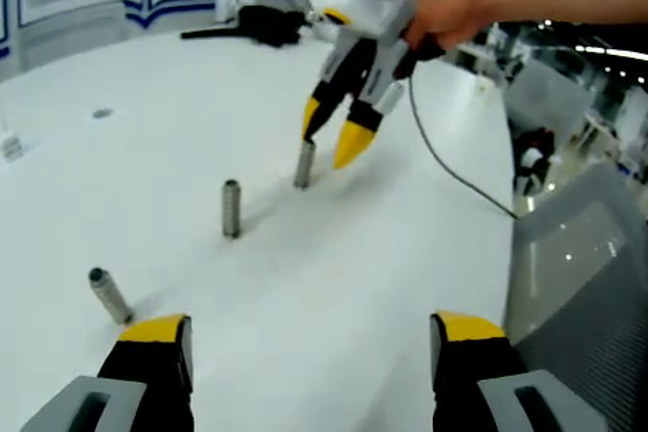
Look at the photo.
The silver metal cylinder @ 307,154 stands 5.0 centimeters high.
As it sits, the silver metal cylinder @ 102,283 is 5.8 centimeters tall.
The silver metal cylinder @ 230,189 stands 5.7 centimeters high.
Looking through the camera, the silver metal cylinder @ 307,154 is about 30.2 centimeters away.
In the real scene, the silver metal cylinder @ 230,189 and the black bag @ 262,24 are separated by 88.9 centimeters, point to point.
